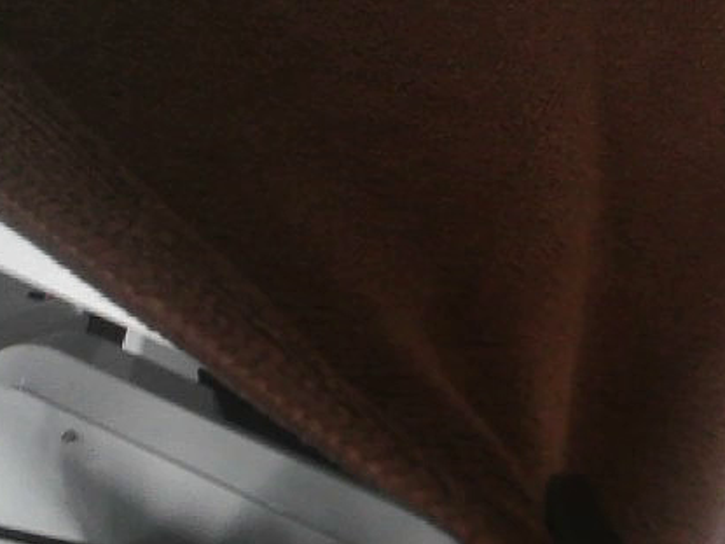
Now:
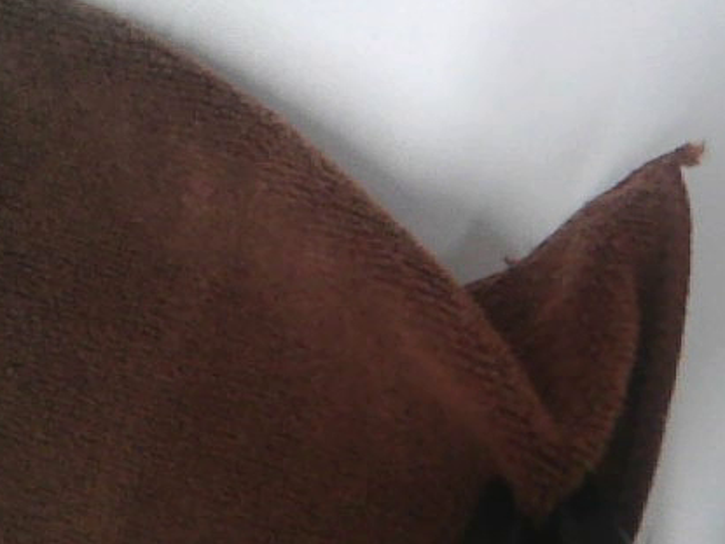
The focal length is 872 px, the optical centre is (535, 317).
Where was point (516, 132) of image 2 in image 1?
out of view
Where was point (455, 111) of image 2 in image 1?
out of view
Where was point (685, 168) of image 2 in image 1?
out of view
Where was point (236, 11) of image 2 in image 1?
out of view
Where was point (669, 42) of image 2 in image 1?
out of view
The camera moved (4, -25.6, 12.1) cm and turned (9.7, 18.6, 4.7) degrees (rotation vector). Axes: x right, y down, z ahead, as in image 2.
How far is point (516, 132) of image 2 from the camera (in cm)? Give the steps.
Same point in image 1: out of view, so can't triangulate
Depth by eye ≈ 16.3 cm
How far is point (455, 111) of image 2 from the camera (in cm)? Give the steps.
Same point in image 1: out of view, so can't triangulate
Depth by eye ≈ 16.1 cm
